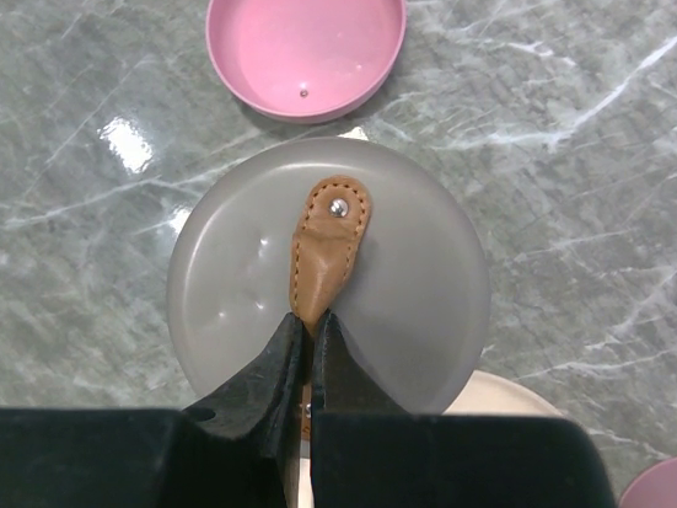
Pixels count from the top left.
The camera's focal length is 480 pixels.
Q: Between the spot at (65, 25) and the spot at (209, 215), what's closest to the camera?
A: spot at (209, 215)
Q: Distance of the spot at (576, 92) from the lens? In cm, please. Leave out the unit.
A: 29.9
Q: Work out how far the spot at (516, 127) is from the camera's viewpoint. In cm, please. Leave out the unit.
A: 30.1
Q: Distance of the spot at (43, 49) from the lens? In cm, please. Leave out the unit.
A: 30.6
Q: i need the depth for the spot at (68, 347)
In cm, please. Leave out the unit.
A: 32.3
